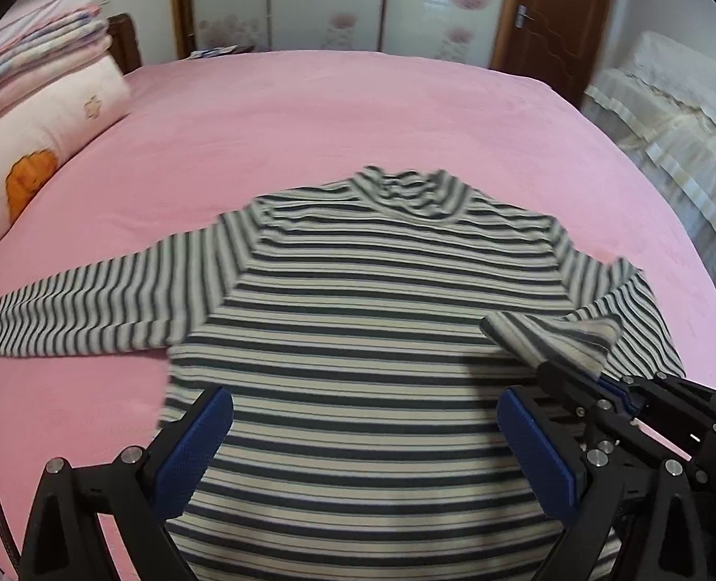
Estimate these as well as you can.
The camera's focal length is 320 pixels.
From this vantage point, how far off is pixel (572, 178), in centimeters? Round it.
43 cm.

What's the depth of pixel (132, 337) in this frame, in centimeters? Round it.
21 cm.

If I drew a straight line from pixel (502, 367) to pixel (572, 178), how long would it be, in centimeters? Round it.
42 cm.

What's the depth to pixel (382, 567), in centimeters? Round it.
13 cm.

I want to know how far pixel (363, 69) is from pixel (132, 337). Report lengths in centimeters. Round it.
95 cm.

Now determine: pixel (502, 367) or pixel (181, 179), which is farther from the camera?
Pixel (181, 179).

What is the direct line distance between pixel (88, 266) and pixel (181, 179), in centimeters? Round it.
18 cm.

